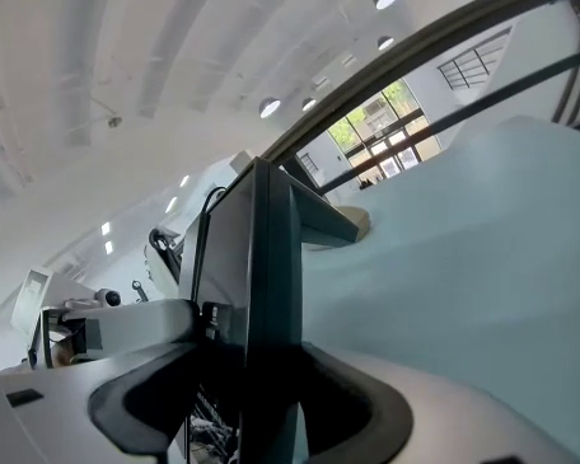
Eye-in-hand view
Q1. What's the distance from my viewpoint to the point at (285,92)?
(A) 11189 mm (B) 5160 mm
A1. B

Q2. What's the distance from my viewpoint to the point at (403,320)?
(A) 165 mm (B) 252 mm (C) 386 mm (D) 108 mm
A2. A

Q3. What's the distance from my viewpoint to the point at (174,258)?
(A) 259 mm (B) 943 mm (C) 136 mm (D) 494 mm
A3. B

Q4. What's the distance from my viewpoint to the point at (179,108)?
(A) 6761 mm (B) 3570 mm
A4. B

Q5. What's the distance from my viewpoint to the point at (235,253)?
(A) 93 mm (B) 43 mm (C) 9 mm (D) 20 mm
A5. A

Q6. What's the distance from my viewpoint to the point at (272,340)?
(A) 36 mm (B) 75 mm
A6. B

